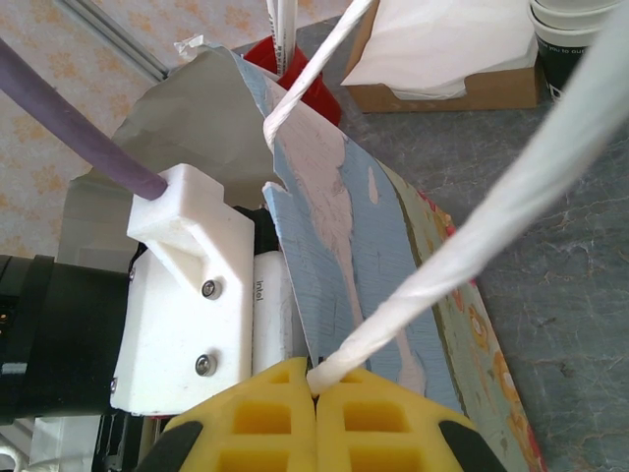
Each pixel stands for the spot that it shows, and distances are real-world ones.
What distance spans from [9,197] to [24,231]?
0.07 metres

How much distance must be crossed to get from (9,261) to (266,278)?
4.06 inches

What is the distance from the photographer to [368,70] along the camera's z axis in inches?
17.70

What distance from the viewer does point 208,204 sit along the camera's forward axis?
100 millimetres

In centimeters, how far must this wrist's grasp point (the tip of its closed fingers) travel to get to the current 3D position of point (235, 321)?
2.5

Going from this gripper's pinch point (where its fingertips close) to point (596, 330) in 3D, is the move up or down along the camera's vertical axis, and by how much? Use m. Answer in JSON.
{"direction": "down", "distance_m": 0.040}

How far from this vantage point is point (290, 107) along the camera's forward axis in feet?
0.34

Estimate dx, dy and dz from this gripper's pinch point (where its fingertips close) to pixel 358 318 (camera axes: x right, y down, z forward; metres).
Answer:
(0.011, -0.011, 0.017)

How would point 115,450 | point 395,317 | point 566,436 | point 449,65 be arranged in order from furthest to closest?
point 449,65
point 566,436
point 115,450
point 395,317

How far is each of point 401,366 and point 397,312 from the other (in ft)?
0.23

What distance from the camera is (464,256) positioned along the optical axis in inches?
2.55

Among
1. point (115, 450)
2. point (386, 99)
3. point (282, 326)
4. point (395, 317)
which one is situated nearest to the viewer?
point (395, 317)

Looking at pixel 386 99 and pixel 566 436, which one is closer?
pixel 566 436

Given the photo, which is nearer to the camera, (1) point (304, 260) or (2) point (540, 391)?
(1) point (304, 260)

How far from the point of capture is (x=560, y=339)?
0.991 ft

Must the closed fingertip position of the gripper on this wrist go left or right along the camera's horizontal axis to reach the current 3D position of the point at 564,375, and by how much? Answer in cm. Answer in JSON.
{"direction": "right", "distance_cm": 18.9}

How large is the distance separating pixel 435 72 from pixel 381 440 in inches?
16.44

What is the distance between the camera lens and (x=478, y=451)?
0.06 meters

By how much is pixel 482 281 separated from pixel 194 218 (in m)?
0.31

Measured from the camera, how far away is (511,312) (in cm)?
32.7

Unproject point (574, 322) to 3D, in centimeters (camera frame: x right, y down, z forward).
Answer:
(20.3, 7.1, 30.2)

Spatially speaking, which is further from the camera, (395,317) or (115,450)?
(115,450)

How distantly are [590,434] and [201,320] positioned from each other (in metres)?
0.31

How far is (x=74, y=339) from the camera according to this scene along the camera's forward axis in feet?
0.43

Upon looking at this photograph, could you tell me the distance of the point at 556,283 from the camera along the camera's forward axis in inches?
12.53

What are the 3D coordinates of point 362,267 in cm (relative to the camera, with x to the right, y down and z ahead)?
(1.4, 1.1, 12.1)

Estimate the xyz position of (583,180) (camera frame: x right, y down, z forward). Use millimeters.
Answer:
(235, -46, 337)
